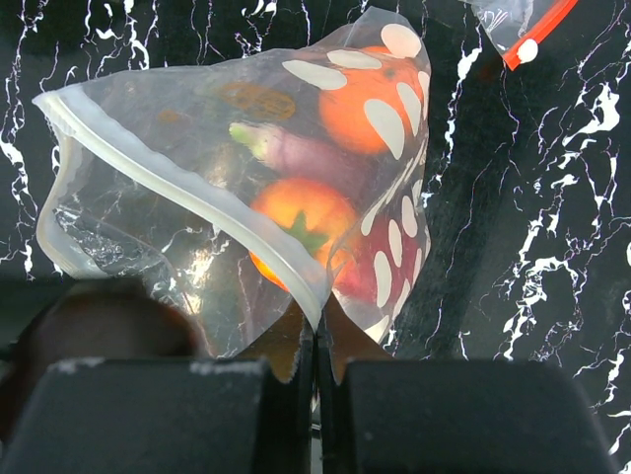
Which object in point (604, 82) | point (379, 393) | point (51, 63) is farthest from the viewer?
point (51, 63)

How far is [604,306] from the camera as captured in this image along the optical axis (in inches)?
14.30

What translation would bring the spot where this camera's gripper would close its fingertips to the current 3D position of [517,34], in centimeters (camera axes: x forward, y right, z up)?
(14.2, 15.2, 17.7)

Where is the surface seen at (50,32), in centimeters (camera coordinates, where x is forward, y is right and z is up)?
(34.8, -24.4, 19.0)

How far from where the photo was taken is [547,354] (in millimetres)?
378

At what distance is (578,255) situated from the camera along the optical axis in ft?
1.164

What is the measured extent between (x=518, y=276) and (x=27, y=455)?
0.395 metres

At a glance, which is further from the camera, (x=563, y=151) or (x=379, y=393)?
(x=563, y=151)

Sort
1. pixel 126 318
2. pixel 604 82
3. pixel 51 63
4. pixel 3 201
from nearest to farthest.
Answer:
pixel 126 318 → pixel 604 82 → pixel 51 63 → pixel 3 201

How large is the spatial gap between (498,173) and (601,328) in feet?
0.605

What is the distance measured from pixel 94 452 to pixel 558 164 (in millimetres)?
395

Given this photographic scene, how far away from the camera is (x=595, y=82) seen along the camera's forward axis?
32.3cm

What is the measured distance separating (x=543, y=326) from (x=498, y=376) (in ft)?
1.318

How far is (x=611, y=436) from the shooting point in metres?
0.391

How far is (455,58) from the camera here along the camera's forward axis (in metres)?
0.327

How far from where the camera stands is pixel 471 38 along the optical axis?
12.71 inches

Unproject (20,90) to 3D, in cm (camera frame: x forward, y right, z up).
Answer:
(36.1, -28.3, 14.2)

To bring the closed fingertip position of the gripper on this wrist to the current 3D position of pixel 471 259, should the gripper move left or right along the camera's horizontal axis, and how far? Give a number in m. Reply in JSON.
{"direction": "right", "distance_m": 0.145}

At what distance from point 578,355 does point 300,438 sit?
1.362 ft

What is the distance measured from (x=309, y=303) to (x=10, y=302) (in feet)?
0.324

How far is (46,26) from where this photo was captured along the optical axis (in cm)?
34.7

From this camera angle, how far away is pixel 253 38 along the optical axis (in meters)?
0.336

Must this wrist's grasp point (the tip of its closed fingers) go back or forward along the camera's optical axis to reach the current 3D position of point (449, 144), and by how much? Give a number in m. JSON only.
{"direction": "forward", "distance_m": 0.194}

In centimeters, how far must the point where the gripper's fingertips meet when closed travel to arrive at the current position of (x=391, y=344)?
26.4

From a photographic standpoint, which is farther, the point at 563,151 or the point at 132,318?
the point at 563,151

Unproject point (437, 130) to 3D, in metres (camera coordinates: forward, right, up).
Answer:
(0.341, 0.104, 0.098)

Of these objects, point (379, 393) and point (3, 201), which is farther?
point (3, 201)
